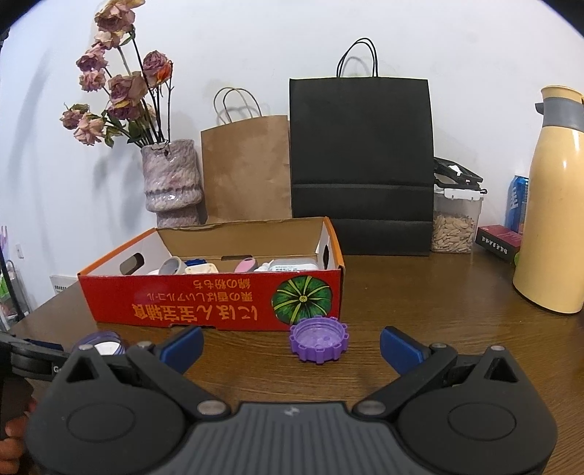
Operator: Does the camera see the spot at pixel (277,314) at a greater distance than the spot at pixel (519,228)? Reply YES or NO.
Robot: NO
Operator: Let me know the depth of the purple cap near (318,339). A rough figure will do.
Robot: roughly 24 cm
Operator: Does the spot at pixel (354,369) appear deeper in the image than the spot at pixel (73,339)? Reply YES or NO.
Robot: NO
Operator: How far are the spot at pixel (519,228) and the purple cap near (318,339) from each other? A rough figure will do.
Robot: roughly 57 cm
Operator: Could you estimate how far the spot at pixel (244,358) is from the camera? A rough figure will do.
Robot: roughly 25 cm
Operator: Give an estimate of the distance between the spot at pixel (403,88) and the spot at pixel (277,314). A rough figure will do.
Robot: roughly 42 cm
